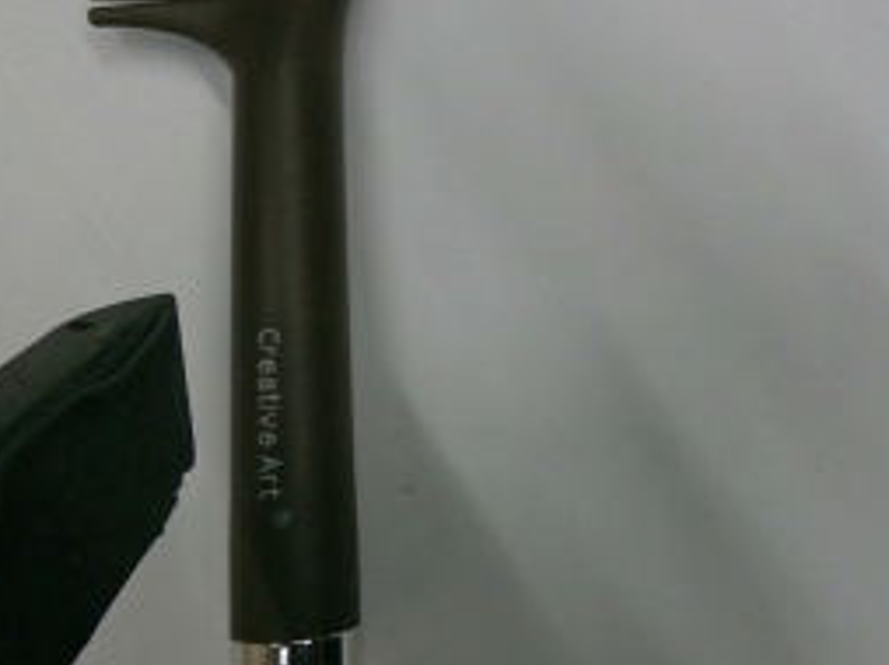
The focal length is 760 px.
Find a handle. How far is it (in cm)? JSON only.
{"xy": [295, 547], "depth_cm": 10.6}
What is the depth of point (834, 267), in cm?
14.4
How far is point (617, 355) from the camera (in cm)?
13.8
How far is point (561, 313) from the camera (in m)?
0.139
